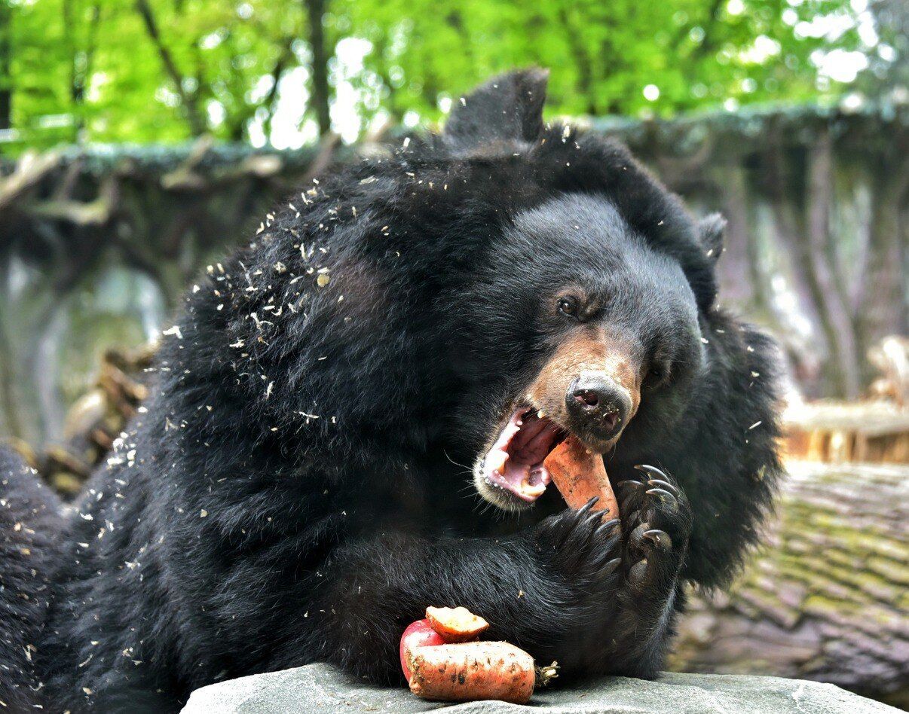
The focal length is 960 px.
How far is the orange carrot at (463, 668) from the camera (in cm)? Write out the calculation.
Edge pixels: (409, 668), (535, 673)
Real size: about 26.2 cm
Size in the image = sqrt((535 - 409)^2 + (673 - 668)^2) = 126 px
Distance from the camera = focal length * real size / size in the image = 960 * 26.2 / 126 = 199.6 cm
